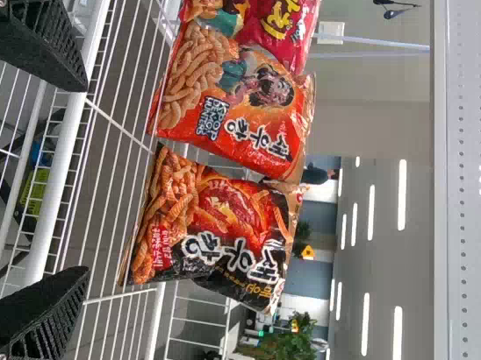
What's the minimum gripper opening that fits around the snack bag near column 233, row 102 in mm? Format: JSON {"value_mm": 193}
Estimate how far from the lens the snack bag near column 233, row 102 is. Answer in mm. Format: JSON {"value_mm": 432}
